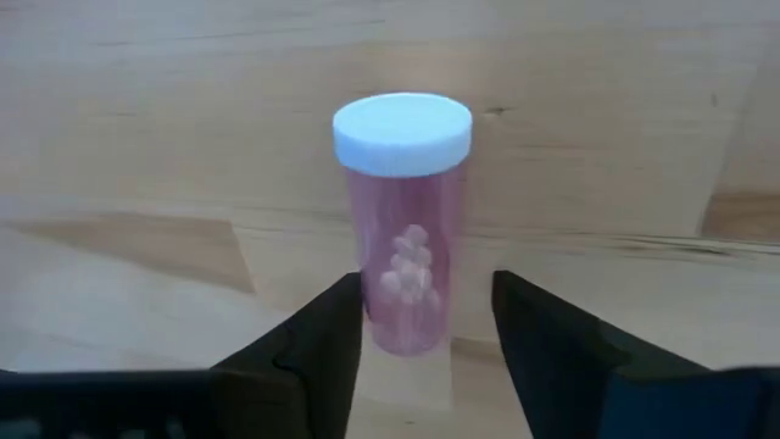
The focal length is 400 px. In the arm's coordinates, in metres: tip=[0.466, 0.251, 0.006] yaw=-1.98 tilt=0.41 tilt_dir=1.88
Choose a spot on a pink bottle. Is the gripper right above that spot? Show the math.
Pink bottle: pixel (402, 226)
Spot straight below the gripper: (435, 287)
Gap right in the picture ~ -0.007 m
Gap up in the picture ~ 0.026 m
Picture right, in the arm's axes = (cos(yaw), sin(yaw)) = (cos(-1.98), sin(-1.98)) = (-0.398, -0.917)
Picture up, in the arm's axes = (-sin(yaw), cos(yaw)) = (0.917, -0.398)
Move = gap right * picture right + gap up * picture up = -0.007 * (-0.398, -0.917) + 0.026 * (0.917, -0.398) = (0.027, -0.004) m
New position = tip + move = (0.466, 0.251) + (0.027, -0.004) = (0.493, 0.247) m
Length of the move = sqrt(0.027**2 + (-0.004)**2) = 0.027 m
Lined up (within 0.02 m)? 0.027 >= 0.02, so no
